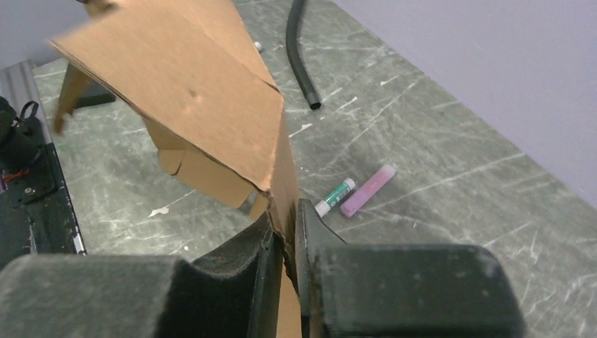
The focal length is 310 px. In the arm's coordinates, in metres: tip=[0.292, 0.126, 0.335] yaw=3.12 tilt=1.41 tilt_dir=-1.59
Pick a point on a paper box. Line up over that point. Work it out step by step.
Paper box: at (168, 52)
Where the gripper would land: (292, 205)
Gap right in the image ≈ -0.032 m
Gap up in the image ≈ 0.014 m
Image right, in the arm's axes = (cos(yaw), sin(yaw)) = (cos(3.12), sin(3.12)) = (-1.000, 0.022)
Image up, in the arm's axes = (-sin(yaw), cos(yaw)) = (-0.022, -1.000)
Move = gap right × image right + gap up × image up = -0.032 × (-1.000, 0.022) + 0.014 × (-0.022, -1.000) = (0.032, -0.015) m
Goal = tip + move = (0.292, 0.126) + (0.032, -0.015) = (0.324, 0.111) m
Distance to move = √(0.032² + (-0.015)²) = 0.035 m
Lined up to begin with (within 0.02 m)? 0.035 ≥ 0.02, so no
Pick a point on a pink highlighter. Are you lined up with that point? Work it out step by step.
Pink highlighter: at (380, 179)
Where the gripper would land: (292, 205)
Gap right in the image ≈ 0.124 m
Gap up in the image ≈ 0.186 m
Image right, in the arm's axes = (cos(yaw), sin(yaw)) = (cos(3.12), sin(3.12)) = (-1.000, 0.022)
Image up, in the arm's axes = (-sin(yaw), cos(yaw)) = (-0.022, -1.000)
Move = gap right × image right + gap up × image up = 0.124 × (-1.000, 0.022) + 0.186 × (-0.022, -1.000) = (-0.128, -0.183) m
Goal = tip + move = (0.292, 0.126) + (-0.128, -0.183) = (0.164, -0.057) m
Distance to move = √((-0.128)² + (-0.183)²) = 0.223 m
Lined up (within 0.02 m)? 0.223 ≥ 0.02, so no
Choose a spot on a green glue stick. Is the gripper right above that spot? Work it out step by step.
Green glue stick: at (345, 188)
Where the gripper would land: (292, 205)
Gap right in the image ≈ 0.064 m
Gap up in the image ≈ 0.167 m
Image right, in the arm's axes = (cos(yaw), sin(yaw)) = (cos(3.12), sin(3.12)) = (-1.000, 0.022)
Image up, in the arm's axes = (-sin(yaw), cos(yaw)) = (-0.022, -1.000)
Move = gap right × image right + gap up × image up = 0.064 × (-1.000, 0.022) + 0.167 × (-0.022, -1.000) = (-0.068, -0.166) m
Goal = tip + move = (0.292, 0.126) + (-0.068, -0.166) = (0.224, -0.040) m
Distance to move = √((-0.068)² + (-0.166)²) = 0.179 m
Lined up (within 0.02 m)? 0.179 ≥ 0.02, so no
